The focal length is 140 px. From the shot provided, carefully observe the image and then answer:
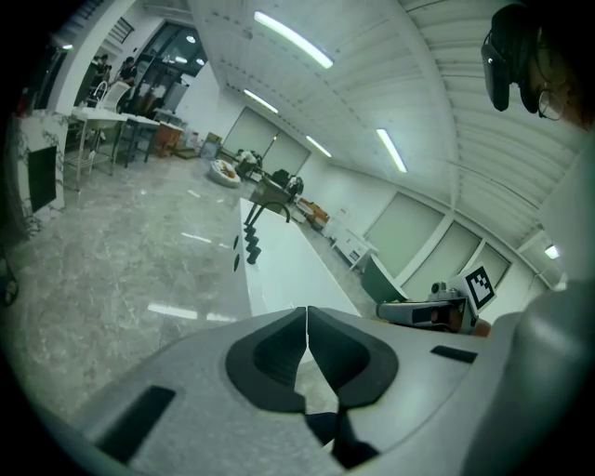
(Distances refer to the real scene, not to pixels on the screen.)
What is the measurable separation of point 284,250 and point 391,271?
2.931 meters

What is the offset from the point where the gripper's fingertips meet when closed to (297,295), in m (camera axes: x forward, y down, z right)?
(1.118, 0.458, -0.044)

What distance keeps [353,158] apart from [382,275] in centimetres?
377.9

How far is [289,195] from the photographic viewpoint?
8.166 ft

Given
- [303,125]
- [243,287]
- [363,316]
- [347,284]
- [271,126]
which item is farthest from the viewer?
[271,126]

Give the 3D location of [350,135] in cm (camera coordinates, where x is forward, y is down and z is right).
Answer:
(306.1, -269.7, 127.0)

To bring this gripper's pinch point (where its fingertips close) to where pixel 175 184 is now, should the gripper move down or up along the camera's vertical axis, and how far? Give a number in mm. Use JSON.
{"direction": "up", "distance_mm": 945}

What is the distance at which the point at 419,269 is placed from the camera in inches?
105.76

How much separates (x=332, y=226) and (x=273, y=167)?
12.006ft

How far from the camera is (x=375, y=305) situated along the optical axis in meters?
2.506

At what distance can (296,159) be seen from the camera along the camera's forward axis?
583.4 centimetres

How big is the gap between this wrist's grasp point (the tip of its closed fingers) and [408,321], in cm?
16.3

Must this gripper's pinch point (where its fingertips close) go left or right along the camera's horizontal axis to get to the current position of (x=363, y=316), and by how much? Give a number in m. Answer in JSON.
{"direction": "right", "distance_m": 0.971}

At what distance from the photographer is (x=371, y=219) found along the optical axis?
394.0 cm

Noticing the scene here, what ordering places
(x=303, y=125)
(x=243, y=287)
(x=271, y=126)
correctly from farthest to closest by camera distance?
(x=271, y=126), (x=303, y=125), (x=243, y=287)

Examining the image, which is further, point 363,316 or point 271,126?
point 271,126

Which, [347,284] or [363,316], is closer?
[363,316]

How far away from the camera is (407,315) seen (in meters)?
0.158

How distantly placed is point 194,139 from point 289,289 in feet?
20.021

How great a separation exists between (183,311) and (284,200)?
219.0 cm

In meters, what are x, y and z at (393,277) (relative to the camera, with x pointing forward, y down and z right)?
(3.027, 0.942, 2.240)

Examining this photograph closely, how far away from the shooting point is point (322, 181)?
597.0 cm

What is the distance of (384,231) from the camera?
11.747 feet

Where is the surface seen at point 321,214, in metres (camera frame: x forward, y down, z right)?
(4.940, -0.883, 0.687)

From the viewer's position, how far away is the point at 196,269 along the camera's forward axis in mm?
1003

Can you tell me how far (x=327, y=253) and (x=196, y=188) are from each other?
123.11 inches

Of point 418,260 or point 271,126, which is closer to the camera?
point 418,260
